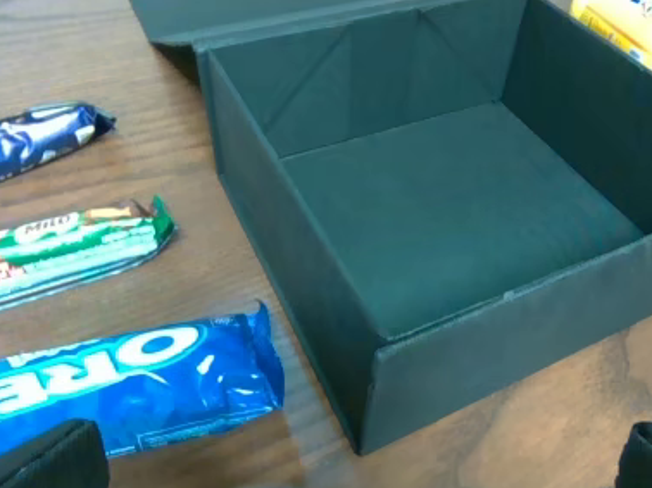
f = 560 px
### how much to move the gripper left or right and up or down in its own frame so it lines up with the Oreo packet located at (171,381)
Left by 6.5 centimetres, down by 5.6 centimetres.

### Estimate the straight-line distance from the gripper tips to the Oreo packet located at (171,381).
~12.2 centimetres.

